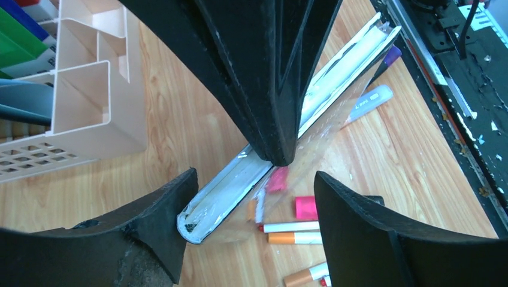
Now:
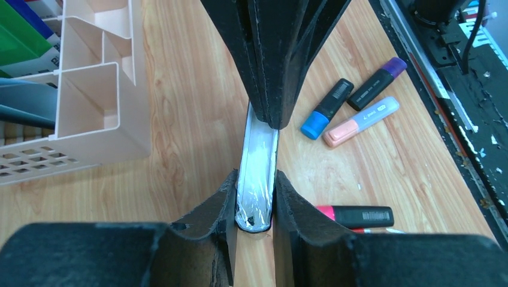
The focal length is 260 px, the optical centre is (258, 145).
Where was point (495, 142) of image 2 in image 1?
[495, 128]
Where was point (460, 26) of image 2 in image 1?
[460, 9]
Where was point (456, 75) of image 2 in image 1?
[455, 60]
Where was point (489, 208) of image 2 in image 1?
[489, 196]
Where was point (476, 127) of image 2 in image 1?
[475, 113]
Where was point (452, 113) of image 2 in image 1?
[450, 100]
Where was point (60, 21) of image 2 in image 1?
[56, 24]
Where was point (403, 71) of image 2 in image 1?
[398, 58]
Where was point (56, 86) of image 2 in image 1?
[52, 86]
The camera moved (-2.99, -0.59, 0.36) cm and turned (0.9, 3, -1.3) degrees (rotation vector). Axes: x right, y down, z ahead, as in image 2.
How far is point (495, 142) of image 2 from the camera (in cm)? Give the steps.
Same point in image 1: (495, 128)
Lens distortion: small
Without the rotation = (495, 128) rotated by (-0.9, -3, 1.3) degrees = (471, 138)
Shift in x = 471 − 495 = -24 px
Pixels from centre = 471 − 258 = 213 px
Depth = (focal length × move right − pixels from centre × move ahead) ÷ shift = (260 × (-2.99) − 213 × 0.36) ÷ (-24) = (-777.4 − 76.68) ÷ (-24) = -854.08 ÷ (-24) = 35.6 cm
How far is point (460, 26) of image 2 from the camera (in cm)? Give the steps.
Same point in image 1: (460, 9)
Lens distortion: small
Without the rotation = (460, 9) rotated by (-0.9, -3, 1.3) degrees = (440, 23)
Shift in x = 440 − 460 = -20 px
Pixels from centre = 440 − 258 = 182 px
Depth = (focal length × move right − pixels from centre × move ahead) ÷ shift = (260 × (-2.99) − 182 × 0.36) ÷ (-20) = (-777.4 − 65.52) ÷ (-20) = -842.92 ÷ (-20) = 42.1 cm
